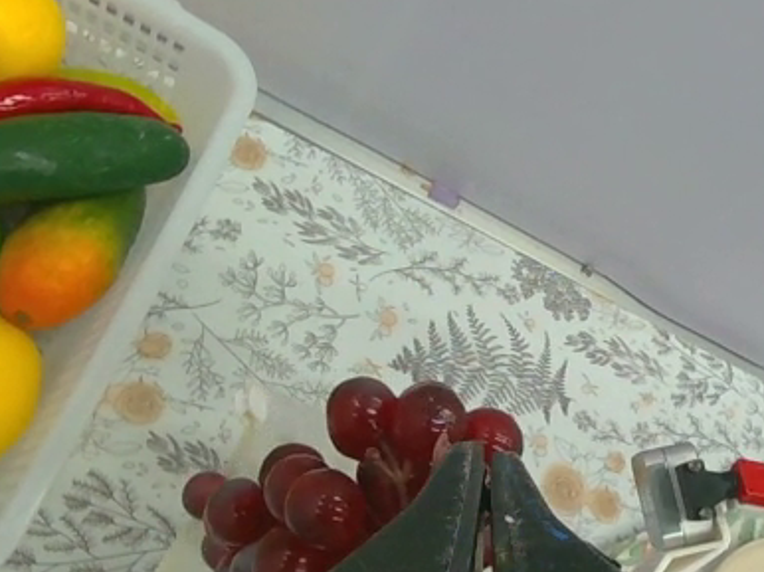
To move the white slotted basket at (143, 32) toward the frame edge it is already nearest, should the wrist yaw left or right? Right.
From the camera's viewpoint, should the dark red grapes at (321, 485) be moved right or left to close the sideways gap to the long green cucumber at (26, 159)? Left.
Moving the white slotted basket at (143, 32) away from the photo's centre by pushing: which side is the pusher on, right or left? Right.
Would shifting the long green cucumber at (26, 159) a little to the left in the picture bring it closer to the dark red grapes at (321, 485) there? No.
